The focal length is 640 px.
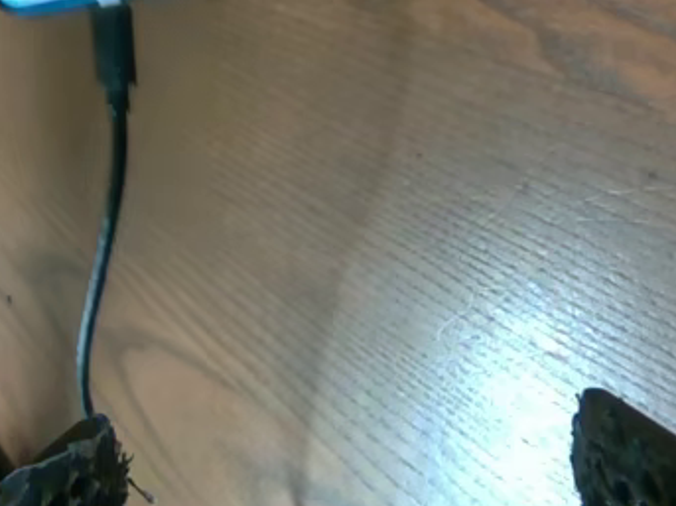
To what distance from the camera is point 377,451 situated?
0.262 metres

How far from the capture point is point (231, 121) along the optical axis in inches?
11.09

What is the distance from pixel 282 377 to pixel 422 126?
0.128m

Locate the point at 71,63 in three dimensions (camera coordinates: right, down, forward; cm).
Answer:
(-14.8, -10.5, 34.7)

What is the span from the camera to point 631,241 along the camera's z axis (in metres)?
0.192

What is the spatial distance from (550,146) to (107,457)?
16.1 cm

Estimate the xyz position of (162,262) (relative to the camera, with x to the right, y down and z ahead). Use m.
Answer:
(-0.089, 0.005, 0.325)

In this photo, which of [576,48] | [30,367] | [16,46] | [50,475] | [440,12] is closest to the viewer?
[50,475]

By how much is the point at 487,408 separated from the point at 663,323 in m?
0.067

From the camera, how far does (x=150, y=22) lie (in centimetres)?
30.4

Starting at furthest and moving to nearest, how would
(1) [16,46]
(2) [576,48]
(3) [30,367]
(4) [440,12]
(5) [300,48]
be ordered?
1. (3) [30,367]
2. (1) [16,46]
3. (5) [300,48]
4. (4) [440,12]
5. (2) [576,48]

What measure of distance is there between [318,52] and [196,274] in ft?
0.411

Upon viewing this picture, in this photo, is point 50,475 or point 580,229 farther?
point 580,229

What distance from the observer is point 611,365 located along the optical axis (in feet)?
0.662

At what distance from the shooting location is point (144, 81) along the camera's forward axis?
1.026ft

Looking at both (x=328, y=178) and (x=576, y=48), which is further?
(x=328, y=178)

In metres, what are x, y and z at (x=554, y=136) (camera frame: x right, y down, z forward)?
(0.068, -0.037, 0.201)

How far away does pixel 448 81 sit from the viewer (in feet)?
0.718

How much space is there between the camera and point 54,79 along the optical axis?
1.178 feet

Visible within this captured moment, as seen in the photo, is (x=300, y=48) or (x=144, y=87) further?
(x=144, y=87)

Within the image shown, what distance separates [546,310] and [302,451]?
5.19 inches

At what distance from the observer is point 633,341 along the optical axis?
0.645 ft

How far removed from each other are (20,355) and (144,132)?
0.675ft
